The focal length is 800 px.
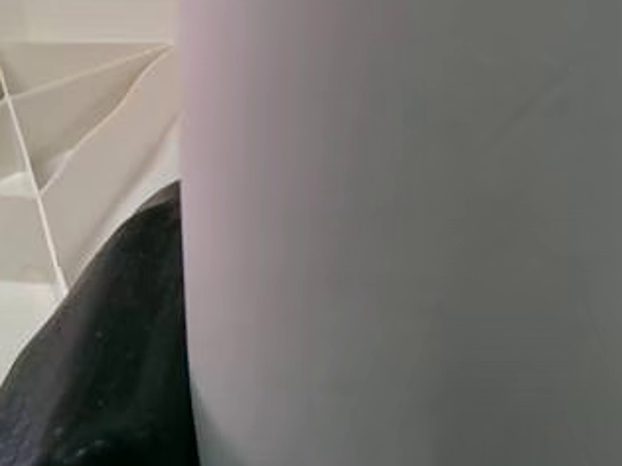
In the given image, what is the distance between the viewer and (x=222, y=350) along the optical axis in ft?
0.192

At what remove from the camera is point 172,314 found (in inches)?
2.52

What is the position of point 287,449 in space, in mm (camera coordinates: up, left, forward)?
(-15, 2, 58)

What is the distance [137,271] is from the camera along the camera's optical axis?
0.067 meters

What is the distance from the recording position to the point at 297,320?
0.179 feet

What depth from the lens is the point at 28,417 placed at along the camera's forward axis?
59 millimetres

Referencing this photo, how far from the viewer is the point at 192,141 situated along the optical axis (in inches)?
2.22

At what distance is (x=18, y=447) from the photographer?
0.188ft

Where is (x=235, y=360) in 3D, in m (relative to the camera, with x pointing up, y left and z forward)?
(-0.009, 0.005, 0.058)

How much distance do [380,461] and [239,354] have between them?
0.039ft

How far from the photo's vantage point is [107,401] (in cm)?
5.8

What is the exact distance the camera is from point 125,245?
0.071 meters

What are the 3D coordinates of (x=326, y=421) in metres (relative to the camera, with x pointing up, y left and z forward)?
(-0.013, -0.001, 0.057)
